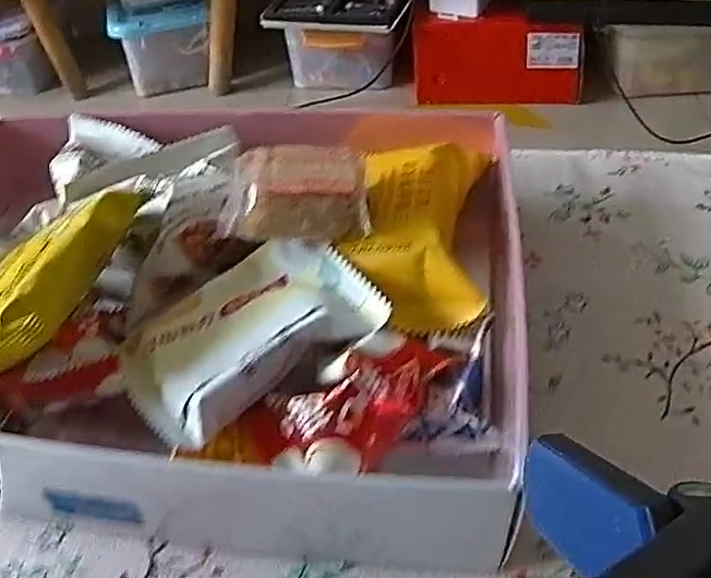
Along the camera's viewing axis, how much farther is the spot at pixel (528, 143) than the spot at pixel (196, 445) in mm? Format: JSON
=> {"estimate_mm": 761}
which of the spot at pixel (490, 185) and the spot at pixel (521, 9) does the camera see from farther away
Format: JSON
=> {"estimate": "spot at pixel (521, 9)"}
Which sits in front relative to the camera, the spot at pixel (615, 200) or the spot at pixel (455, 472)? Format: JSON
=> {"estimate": "spot at pixel (455, 472)"}
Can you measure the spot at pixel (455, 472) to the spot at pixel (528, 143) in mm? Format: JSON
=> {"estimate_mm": 806}
